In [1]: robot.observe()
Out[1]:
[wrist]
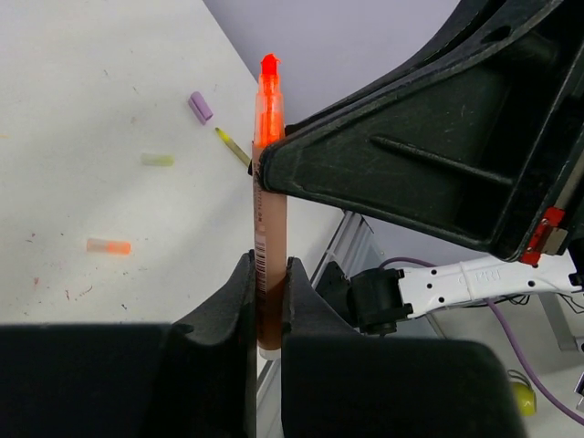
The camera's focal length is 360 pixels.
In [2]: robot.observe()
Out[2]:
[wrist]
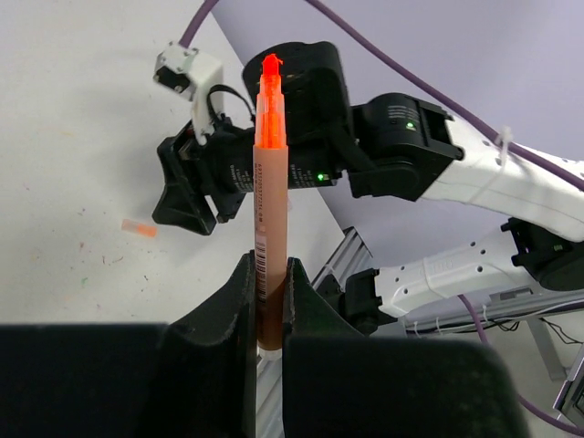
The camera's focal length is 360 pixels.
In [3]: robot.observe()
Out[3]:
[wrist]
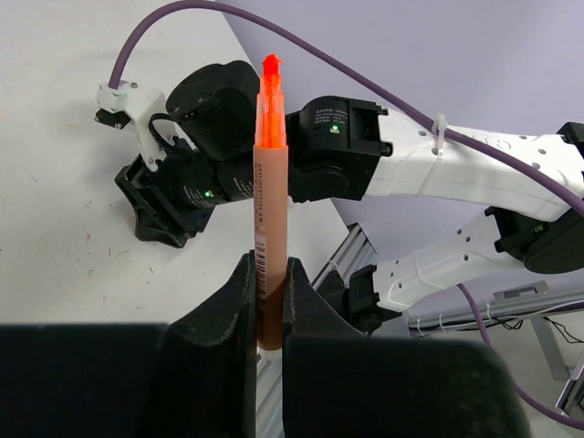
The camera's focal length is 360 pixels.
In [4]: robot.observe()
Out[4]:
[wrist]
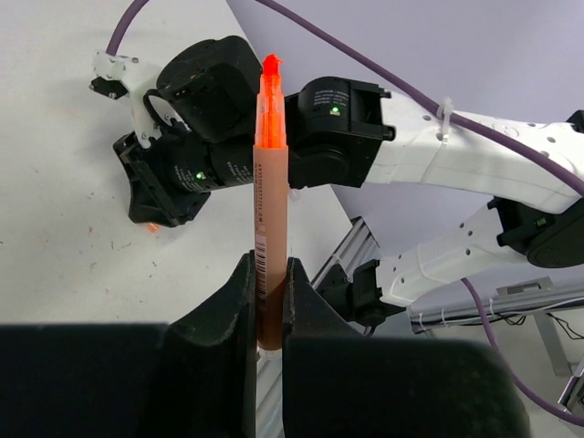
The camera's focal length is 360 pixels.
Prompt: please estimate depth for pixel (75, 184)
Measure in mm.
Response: 382mm from the camera.

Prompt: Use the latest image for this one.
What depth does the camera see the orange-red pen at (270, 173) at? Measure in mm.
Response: 109mm.

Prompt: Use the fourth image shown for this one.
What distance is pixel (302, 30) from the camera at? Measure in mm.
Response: Looks like 719mm.

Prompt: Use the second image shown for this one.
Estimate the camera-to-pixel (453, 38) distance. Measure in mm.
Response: It's about 615mm away.

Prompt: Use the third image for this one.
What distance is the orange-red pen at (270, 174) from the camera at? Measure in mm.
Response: 108mm.

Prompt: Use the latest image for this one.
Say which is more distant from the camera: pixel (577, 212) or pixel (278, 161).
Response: I'd go with pixel (577, 212).

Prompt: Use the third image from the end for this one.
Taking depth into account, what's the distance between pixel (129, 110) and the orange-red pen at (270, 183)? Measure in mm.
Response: roughly 465mm

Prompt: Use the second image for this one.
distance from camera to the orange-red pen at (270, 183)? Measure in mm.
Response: It's 109mm away.

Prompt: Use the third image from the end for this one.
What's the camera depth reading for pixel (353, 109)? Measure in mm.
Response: The depth is 310mm.

